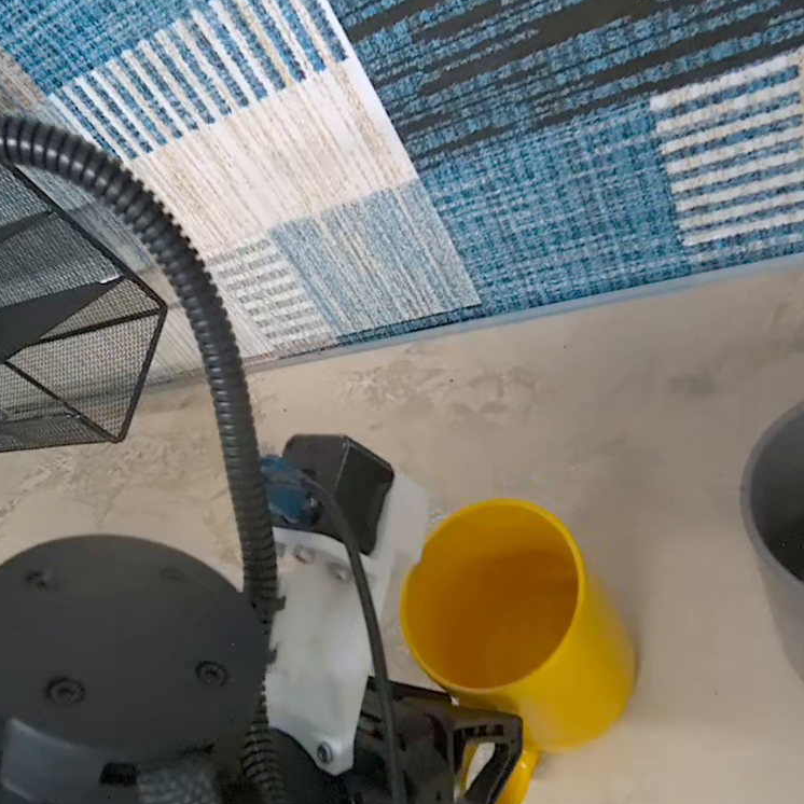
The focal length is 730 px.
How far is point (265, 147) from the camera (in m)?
0.486
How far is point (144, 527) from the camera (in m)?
0.606
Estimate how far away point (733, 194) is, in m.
0.429
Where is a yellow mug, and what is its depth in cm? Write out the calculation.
Pixel: (562, 684)
Endpoints: (452, 516), (574, 746)
Size in the image = √((574 - 452)² + (746 - 516)²) = 260 px
Real size ≈ 11.0 cm
Depth = focal length × real size / size in the image = 730 × 11.0 / 260 = 30.9 cm
